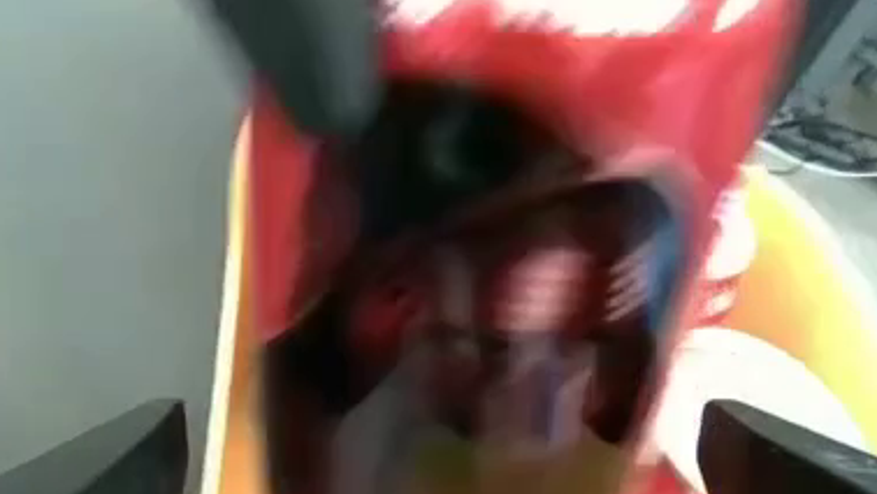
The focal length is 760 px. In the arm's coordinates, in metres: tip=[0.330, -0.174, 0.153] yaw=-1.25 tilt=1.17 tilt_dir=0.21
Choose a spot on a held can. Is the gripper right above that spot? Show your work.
Held can: pixel (523, 233)
Where the gripper would land: (441, 432)
Error right in the picture ~ -0.002 m
Error up in the picture ~ 0.000 m
Picture right, in the arm's axes = (cos(yaw), sin(yaw)) = (cos(-1.25), sin(-1.25)) = (0.315, -0.949)
Picture up, in the arm's axes = (-sin(yaw), cos(yaw)) = (0.949, 0.315)
Move = error right * picture right + error up * picture up = -0.002 * (0.315, -0.949) + 0.000 * (0.949, 0.315) = (-0.001, 0.002) m
Goal = tip + move = (0.330, -0.174) + (-0.001, 0.002) = (0.329, -0.172) m
Distance to move = sqrt((-0.001)**2 + 0.002**2) = 0.002 m
Lined up (within 0.02 m)? 0.002 < 0.02, so yes
